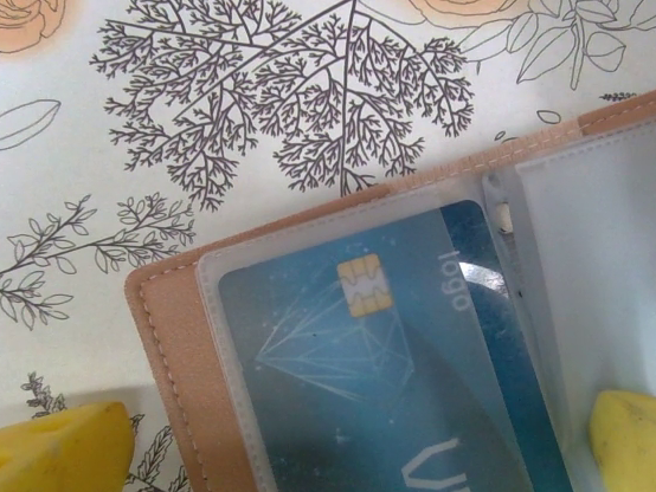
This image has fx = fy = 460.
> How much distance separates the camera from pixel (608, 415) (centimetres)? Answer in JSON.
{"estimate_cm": 8.5}
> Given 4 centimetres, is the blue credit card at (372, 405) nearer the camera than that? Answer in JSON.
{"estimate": false}
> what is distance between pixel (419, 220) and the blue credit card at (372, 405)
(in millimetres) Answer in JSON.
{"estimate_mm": 37}
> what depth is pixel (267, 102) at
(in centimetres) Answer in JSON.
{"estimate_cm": 10.5}
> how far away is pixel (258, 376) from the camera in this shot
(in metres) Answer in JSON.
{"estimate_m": 0.091}
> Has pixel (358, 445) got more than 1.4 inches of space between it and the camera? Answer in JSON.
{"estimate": true}
